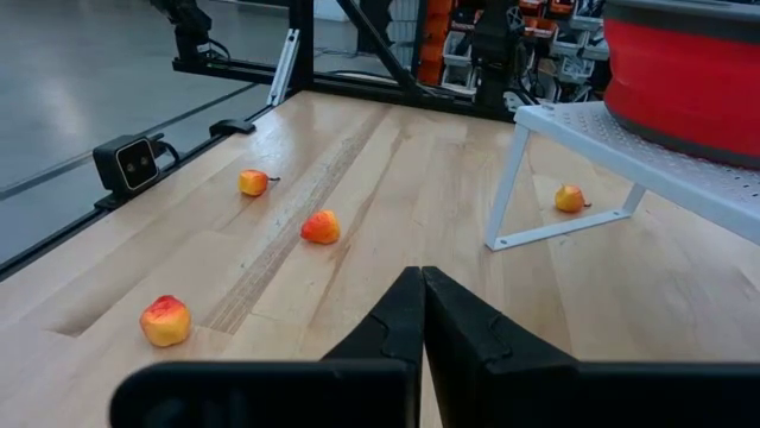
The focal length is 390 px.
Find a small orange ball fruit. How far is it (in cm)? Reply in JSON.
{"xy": [164, 320], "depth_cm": 23.9}
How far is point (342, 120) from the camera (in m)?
0.631
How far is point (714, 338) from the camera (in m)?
0.298
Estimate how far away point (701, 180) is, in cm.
21.1
